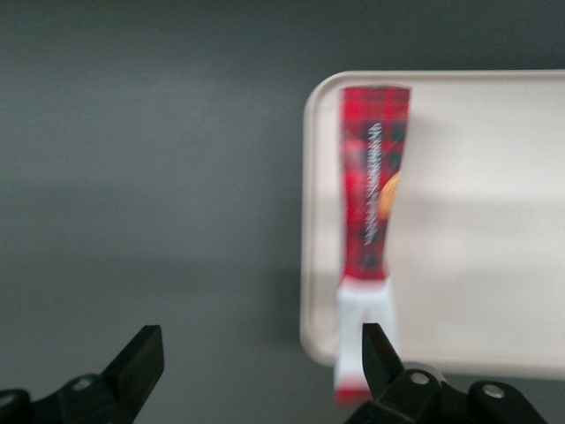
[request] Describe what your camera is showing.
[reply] A blurry red plaid and white packet lies across the left edge of a cream tray on a dark grey surface, with two black gripper fingers at the bottom of the view.
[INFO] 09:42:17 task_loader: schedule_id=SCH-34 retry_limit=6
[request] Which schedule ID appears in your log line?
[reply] The schedule ID is SCH-34.
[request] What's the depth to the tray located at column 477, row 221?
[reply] 0.307 m
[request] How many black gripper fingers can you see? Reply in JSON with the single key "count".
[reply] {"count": 2}
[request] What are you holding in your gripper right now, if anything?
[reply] I'm not holding anything; my gripper is open.
